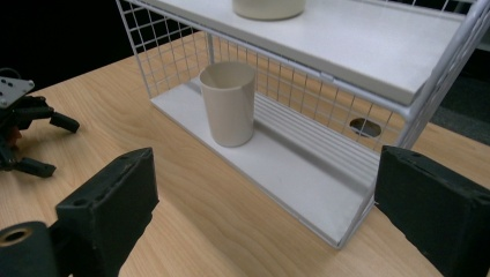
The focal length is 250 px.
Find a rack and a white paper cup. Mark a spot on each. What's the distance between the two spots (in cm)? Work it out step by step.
Rack: pixel (357, 62), depth ≈ 17.0 cm
White paper cup: pixel (227, 77), depth ≈ 35.4 cm
Gap across the image ≈ 10.7 cm
Depth gap = 35.4 − 17.0 = 18.4 cm
Total distance = √(gap across the image² + depth gap²) = √(10.7² + 18.4²) = 21.3 cm
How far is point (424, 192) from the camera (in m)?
0.070
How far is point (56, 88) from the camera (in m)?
0.517
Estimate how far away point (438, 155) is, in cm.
35.9
